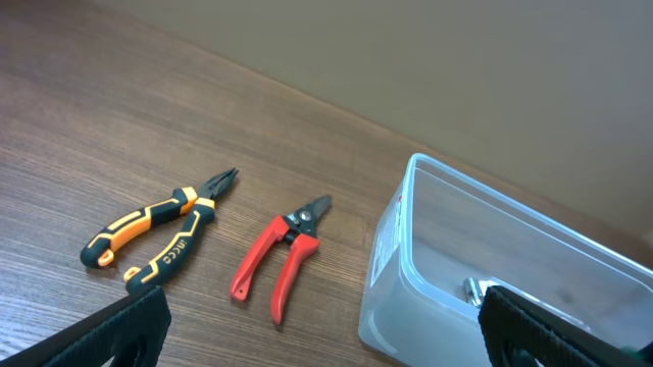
Q: Is the closest approach of the TCP's axis to the pliers located at (189, 202) within 2 inches? Return a boolean.
A: false
Q: how far till the fingertips are even with the pliers located at (189, 202)
A: 7.1 inches
Q: How far forward of the tool tip is the container located at (459, 233), along the tool axis?
A: 9.2 inches
Q: How far left/right must the TCP travel to sit in line with the container located at (459, 233)?
A: 5.8 inches right
